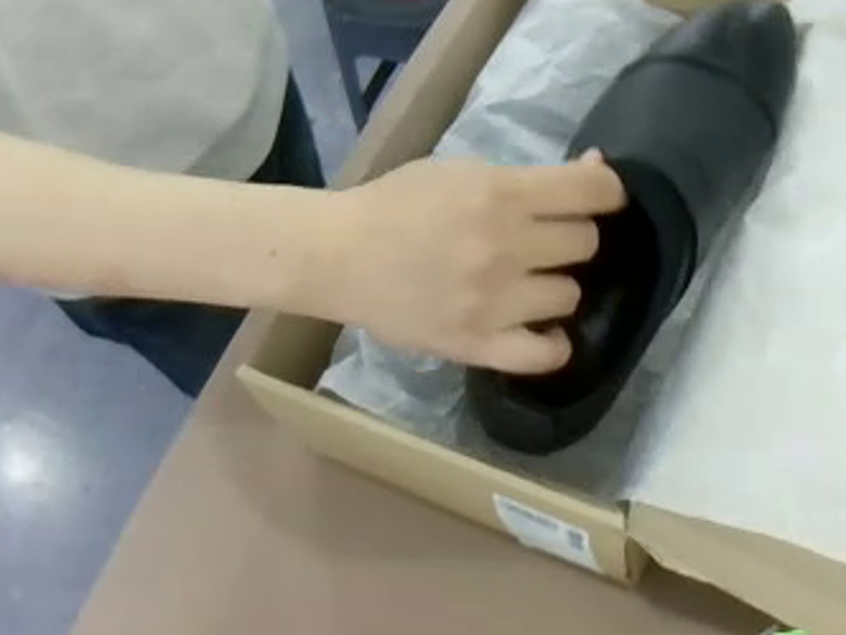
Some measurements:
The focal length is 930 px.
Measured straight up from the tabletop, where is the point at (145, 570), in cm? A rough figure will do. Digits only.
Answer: 0
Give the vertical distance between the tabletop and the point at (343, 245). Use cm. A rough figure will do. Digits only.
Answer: 21
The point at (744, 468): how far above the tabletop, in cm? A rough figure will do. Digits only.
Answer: 12
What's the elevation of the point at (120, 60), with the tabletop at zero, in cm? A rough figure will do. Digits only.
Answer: 12
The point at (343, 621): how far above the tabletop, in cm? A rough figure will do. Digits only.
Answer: 0
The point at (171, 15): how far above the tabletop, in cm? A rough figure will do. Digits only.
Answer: 12
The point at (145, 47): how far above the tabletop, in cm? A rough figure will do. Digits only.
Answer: 11
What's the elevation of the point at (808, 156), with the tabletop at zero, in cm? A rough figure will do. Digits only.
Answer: 13
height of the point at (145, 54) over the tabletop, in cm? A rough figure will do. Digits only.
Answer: 11
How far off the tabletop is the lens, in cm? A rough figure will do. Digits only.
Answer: 51
